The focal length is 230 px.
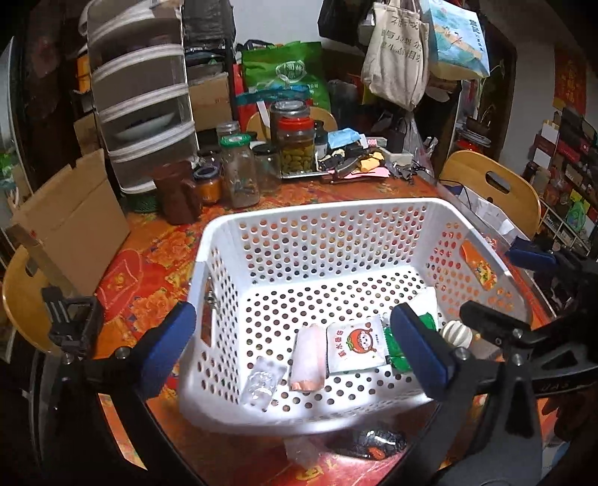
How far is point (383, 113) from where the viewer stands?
86.7cm

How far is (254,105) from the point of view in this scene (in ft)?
2.836

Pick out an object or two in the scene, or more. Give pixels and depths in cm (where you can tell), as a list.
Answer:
- pickle jar (297, 145): 52.3 cm
- white perforated basket (317, 209): 25.5 cm
- white tomato-cartoon sachet (354, 347): 21.5 cm
- dark packet (376, 443)
- cardboard box (71, 220)
- pink-white packet (308, 359): 21.1 cm

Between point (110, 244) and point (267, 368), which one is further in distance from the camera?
point (110, 244)

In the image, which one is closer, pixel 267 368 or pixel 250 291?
pixel 267 368

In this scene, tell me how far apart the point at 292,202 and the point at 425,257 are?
29.5 centimetres

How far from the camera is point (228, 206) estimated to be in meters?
0.484

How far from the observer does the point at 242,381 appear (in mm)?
210

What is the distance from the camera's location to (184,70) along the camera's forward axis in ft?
1.266

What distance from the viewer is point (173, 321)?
0.091 m

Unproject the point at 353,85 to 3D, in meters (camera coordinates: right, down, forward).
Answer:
(0.297, -0.745, 0.931)

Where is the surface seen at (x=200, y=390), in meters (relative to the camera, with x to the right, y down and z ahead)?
(-0.061, 0.102, 0.119)

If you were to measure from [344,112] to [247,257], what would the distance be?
1009mm

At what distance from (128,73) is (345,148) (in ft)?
1.833

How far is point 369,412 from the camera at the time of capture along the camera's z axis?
0.324ft

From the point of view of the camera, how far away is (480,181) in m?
0.563

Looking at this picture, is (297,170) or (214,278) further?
(297,170)

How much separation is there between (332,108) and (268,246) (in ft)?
3.189
